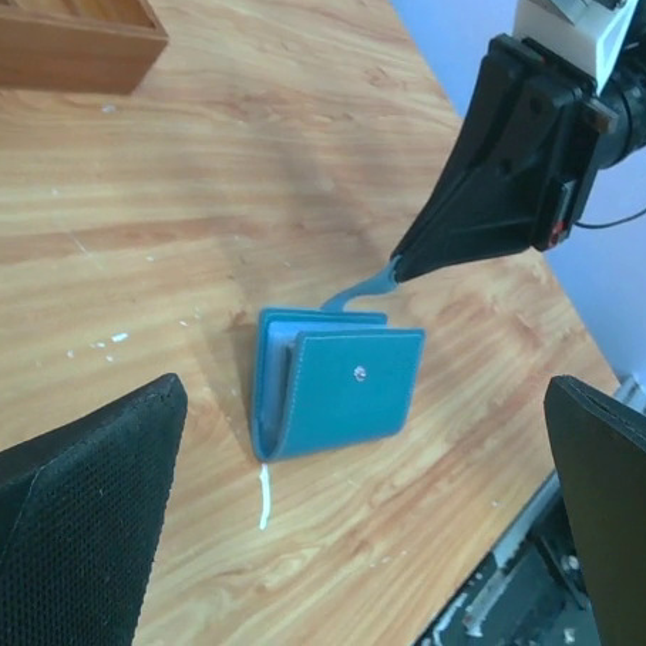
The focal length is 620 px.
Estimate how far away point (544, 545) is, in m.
0.456
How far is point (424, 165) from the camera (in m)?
0.641
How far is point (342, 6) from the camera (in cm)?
68.9
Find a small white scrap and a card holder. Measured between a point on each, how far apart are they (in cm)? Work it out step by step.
Small white scrap: pixel (263, 474), depth: about 31.9 cm
Card holder: pixel (335, 364), depth: about 32.5 cm
Difference across the image: about 6.7 cm
Depth difference = 32.5 - 31.9 = 0.6 cm
Straight-line distance = sqrt(difference across the image^2 + depth difference^2) = sqrt(6.7^2 + 0.6^2) = 6.7 cm
